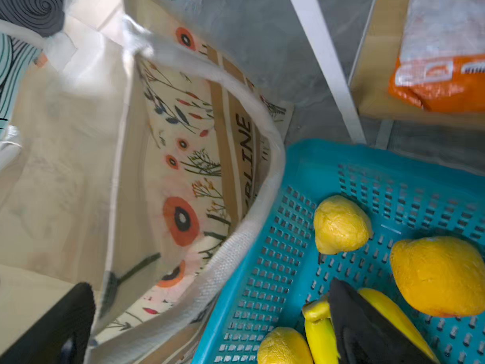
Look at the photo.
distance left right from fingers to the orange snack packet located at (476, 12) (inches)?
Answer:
Roughly 6.2 inches to the right.
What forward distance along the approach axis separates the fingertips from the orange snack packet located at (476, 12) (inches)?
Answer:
4.2 inches along the approach axis.
